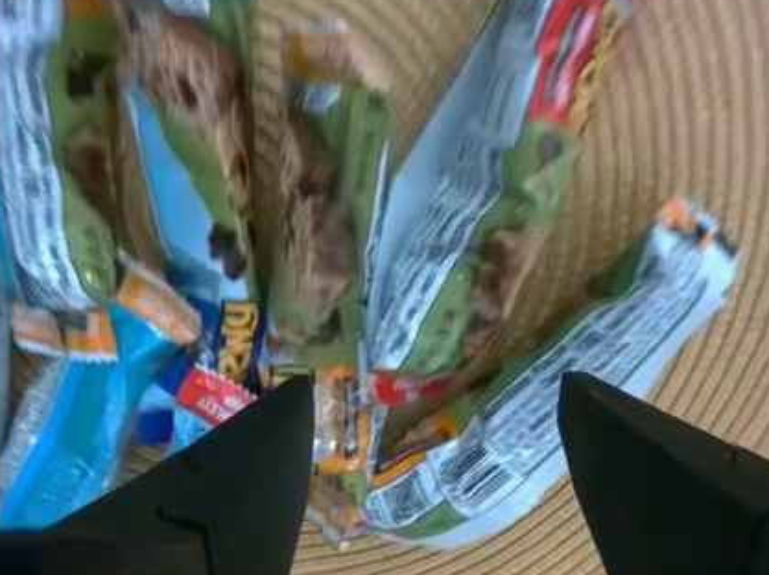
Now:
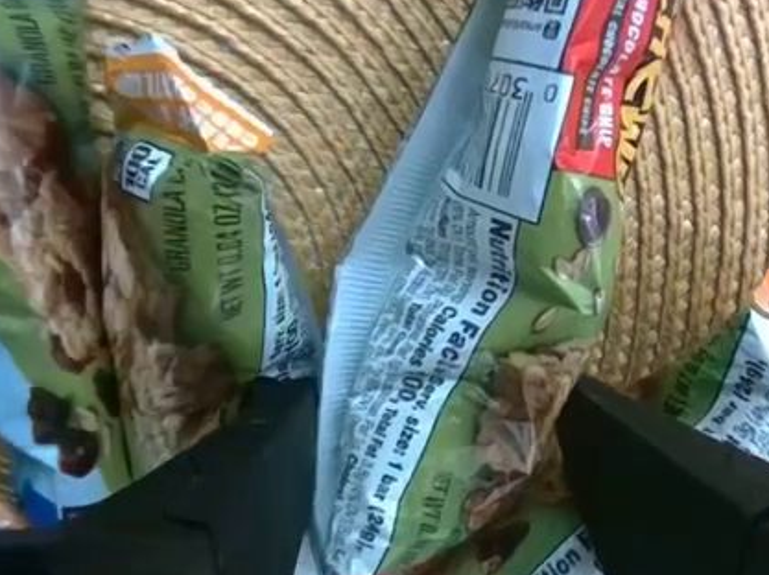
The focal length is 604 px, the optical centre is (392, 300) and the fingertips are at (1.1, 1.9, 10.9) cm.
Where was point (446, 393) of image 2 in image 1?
[455, 258]
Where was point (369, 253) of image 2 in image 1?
[416, 171]
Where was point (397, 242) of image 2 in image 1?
[434, 165]
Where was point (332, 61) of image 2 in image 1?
[400, 50]
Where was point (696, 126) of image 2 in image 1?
[638, 106]
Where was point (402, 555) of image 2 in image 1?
[419, 361]
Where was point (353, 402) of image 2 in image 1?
[395, 265]
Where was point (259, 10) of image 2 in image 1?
[357, 13]
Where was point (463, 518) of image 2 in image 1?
[460, 346]
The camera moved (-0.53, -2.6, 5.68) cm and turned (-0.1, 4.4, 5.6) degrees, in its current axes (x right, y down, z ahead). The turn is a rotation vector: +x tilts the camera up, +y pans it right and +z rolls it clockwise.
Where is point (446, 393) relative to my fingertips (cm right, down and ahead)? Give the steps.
In image 1: (455, 258)
Lens distortion: small
With the camera's turn undone = (455, 258) rotated by (0.1, -4.4, -5.6) degrees = (404, 253)
Parallax in y = 253 − 393 = -140 px
Pixels from centre = 253 − 300 = -47 px
Depth = (focal length × move down − pixels from centre × move ahead) / parallax = (604 × (-2.6) − (-47) × 5.68) / (-140) = (-1570.4 − (-266.96)) / (-140) = -1303.44 / (-140) = 9.3 cm
Right of the camera = (x − centre x) × depth / focal length = (446 − 392) × 9.3 / 604 = 0.8 cm
Down from the camera = (y − centre y) × depth / focal length = (393 − 300) × 9.3 / 604 = 1.4 cm
From the fingertips = (right, down, depth) − fingertips = (0.8, 1.4, 9.3) − (1.1, 1.9, 10.9) = (-0.3, -0.5, -1.6) cm
Is that point where the fingertips would close? yes
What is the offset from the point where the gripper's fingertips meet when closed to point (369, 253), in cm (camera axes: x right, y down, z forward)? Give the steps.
In image 1: (416, 171)
Lens distortion: small
With the camera's turn undone = (416, 171) rotated by (0.1, -4.4, -5.6) degrees = (357, 170)
Parallax in y = 170 − 253 = -83 px
Pixels from centre = 170 − 300 = -130 px
Depth = (focal length × move down − pixels from centre × move ahead) / parallax = (604 × (-2.6) − (-130) × 5.68) / (-83) = (-1570.4 − (-738.4)) / (-83) = -832 / (-83) = 10.0 cm
Right of the camera = (x − centre x) × depth / focal length = (369 − 392) × 10.0 / 604 = -0.4 cm
Down from the camera = (y − centre y) × depth / focal length = (253 − 300) × 10.0 / 604 = -0.8 cm
From the fingertips = (right, down, depth) − fingertips = (-0.4, -0.8, 10.0) − (1.1, 1.9, 10.9) = (-1.5, -2.7, -0.9) cm
Is that point where the fingertips would close? no
